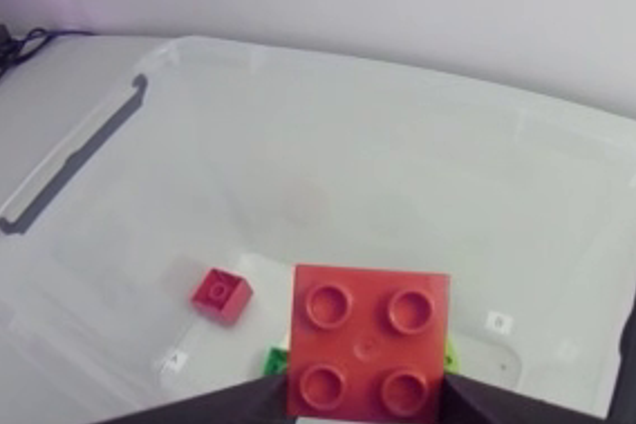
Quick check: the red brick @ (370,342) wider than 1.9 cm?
yes

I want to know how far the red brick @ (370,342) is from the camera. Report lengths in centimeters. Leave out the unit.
10.1

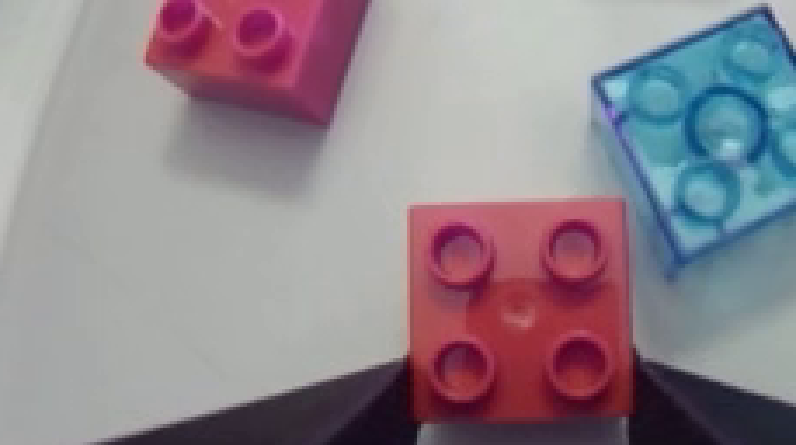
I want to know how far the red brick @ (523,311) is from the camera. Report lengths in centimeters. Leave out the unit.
10.6

